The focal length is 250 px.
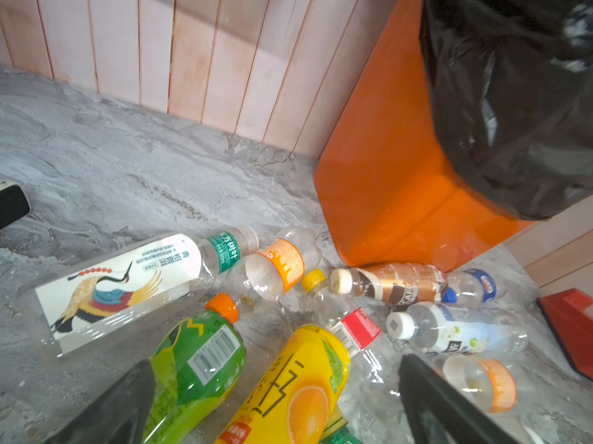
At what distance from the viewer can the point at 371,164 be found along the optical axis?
360 millimetres

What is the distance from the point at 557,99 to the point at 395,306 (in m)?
0.268

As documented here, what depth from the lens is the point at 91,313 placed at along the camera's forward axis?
16.3cm

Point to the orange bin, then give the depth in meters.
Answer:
(390, 173), 0.328 meters

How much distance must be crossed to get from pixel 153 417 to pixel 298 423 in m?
0.100

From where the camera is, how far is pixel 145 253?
0.670 ft

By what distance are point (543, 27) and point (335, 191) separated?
10.78 inches

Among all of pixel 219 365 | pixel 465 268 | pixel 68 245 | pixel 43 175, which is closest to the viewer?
pixel 219 365

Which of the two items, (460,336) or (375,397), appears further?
(460,336)

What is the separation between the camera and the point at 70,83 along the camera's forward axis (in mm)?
422

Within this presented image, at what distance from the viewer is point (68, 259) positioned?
0.231 metres

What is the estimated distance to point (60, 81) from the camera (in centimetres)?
38.9

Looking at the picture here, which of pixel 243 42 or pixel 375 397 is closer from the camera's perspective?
pixel 375 397

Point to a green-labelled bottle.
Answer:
(193, 365)

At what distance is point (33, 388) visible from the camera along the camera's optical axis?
167 millimetres

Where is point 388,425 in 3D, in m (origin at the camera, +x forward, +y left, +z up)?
(0.268, -0.097, -0.203)

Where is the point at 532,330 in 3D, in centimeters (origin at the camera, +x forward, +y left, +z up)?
(50.9, -44.7, -19.4)

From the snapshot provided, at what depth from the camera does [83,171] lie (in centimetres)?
30.2

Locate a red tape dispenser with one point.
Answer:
[590, 337]

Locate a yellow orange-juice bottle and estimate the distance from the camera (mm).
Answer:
[298, 384], 198 mm

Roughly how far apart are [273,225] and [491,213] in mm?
285
